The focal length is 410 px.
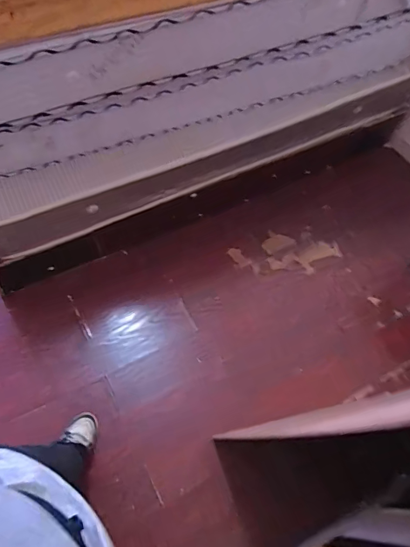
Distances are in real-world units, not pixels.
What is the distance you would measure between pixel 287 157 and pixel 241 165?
22.1cm

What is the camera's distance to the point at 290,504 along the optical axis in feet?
4.29

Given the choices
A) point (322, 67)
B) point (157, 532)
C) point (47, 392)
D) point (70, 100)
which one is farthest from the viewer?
point (322, 67)

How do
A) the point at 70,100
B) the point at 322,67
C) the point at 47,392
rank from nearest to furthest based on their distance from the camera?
the point at 70,100, the point at 47,392, the point at 322,67

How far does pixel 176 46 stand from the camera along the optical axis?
3.794ft

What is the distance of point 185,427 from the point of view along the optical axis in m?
1.36

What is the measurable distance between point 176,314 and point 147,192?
47.2 centimetres

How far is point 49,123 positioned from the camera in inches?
45.70

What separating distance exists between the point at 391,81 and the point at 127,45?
44.20 inches

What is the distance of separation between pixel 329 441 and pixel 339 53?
1.32m

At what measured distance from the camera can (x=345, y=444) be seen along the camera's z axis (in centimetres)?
137.6

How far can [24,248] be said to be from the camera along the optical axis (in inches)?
50.66

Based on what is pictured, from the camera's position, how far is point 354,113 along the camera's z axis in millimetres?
1751

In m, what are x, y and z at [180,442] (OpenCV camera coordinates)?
(-0.092, 0.539, 1.337)

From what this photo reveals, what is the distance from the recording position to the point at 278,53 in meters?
1.37

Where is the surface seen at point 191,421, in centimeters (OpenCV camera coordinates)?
(-5.9, 48.1, 137.1)

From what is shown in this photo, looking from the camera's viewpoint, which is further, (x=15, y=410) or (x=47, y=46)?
(x=15, y=410)

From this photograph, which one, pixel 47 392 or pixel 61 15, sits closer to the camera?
pixel 61 15

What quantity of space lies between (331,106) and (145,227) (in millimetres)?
852

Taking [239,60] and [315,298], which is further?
[315,298]

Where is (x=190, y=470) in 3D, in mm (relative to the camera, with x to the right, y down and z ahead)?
(-60, 611, 1308)

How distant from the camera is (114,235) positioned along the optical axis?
1.59 metres

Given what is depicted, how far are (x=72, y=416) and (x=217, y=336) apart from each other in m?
0.58
